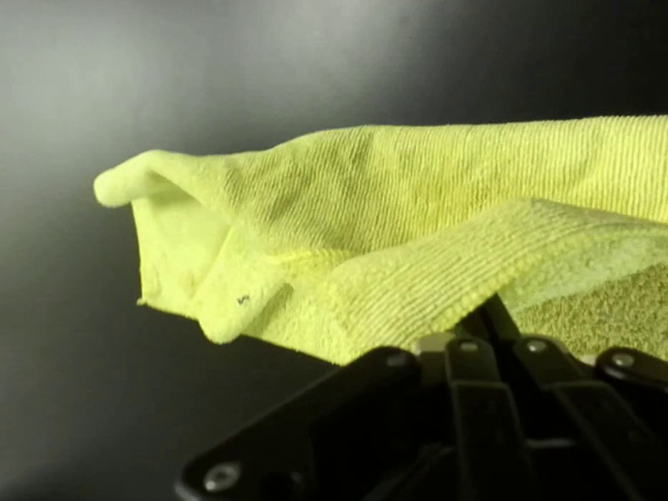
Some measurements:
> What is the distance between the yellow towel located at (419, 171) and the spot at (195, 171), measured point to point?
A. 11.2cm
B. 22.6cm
A
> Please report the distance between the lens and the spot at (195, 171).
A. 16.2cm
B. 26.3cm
B
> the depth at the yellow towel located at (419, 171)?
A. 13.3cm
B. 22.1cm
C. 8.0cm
B
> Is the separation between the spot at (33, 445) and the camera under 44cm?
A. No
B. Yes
A
